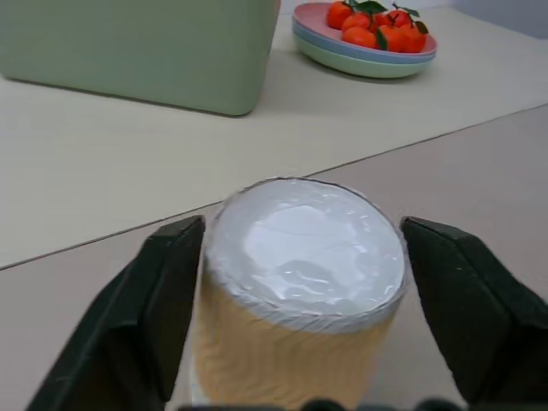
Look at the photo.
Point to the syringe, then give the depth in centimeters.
I don't see any syringe in this image.

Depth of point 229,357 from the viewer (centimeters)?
9 centimetres, roughly.

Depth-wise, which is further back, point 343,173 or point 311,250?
Farther: point 343,173

